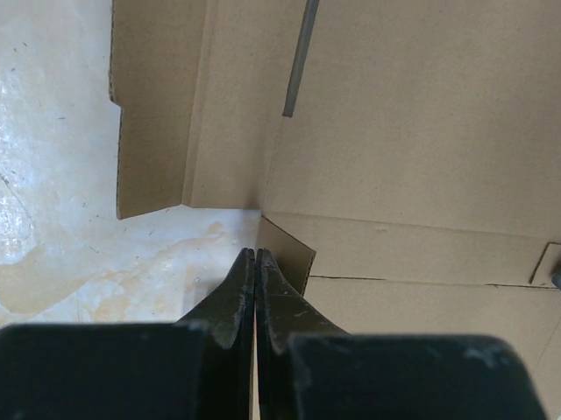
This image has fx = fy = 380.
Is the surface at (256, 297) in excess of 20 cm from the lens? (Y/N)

N

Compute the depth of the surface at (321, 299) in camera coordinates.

18 cm or so.

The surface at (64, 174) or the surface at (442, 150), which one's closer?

Closer: the surface at (64, 174)

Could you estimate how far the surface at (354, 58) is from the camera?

Its depth is about 14 cm.

